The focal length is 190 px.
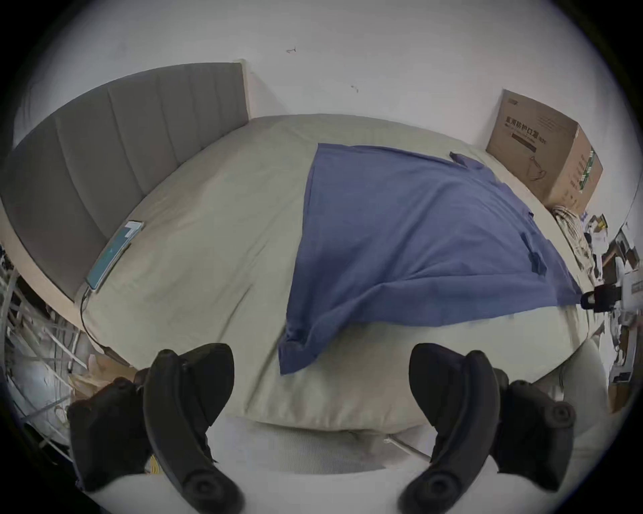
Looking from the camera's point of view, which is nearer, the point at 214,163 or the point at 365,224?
the point at 365,224

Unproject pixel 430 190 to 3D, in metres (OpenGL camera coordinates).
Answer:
(0.208, 0.129, -0.314)

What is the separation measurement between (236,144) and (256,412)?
2.196 ft

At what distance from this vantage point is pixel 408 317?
0.165 m

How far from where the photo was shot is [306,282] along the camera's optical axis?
0.187m

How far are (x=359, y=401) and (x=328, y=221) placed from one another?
0.208 metres

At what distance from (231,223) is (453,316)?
0.306 meters

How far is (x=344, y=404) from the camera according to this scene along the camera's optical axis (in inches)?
4.78

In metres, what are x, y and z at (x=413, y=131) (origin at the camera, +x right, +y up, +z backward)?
(0.437, 0.607, -0.710)

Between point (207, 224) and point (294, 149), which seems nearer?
point (207, 224)

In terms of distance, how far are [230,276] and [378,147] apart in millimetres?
475

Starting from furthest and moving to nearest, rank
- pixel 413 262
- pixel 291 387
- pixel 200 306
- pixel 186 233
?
pixel 186 233 > pixel 413 262 > pixel 200 306 > pixel 291 387

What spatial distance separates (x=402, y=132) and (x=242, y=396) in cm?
93.4

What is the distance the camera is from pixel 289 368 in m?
0.138

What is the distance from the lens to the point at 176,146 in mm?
410

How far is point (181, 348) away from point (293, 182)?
304 millimetres

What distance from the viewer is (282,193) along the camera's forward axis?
0.301 meters

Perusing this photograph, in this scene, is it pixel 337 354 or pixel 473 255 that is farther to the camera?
pixel 473 255

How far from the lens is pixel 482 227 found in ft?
0.835

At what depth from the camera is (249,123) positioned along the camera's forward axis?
75.5cm

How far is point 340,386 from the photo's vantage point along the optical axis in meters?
0.132

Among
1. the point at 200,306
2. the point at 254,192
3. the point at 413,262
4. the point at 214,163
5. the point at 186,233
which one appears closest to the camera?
the point at 200,306

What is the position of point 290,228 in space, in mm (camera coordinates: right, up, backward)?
(-41, 39, -246)
